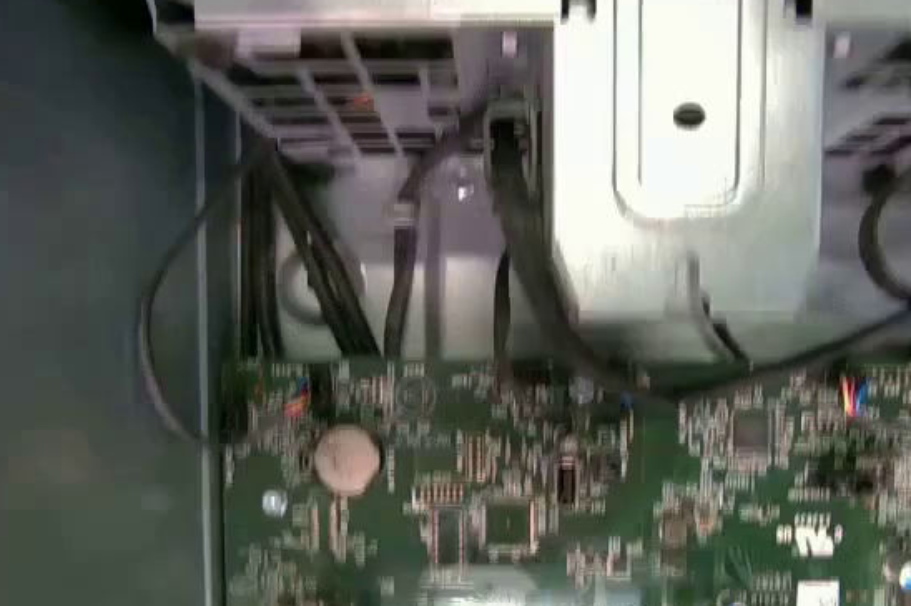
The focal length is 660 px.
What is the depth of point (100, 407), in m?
0.146
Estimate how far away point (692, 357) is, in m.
0.210
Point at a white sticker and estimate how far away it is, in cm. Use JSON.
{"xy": [817, 596], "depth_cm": 20.3}
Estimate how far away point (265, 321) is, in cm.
21.5
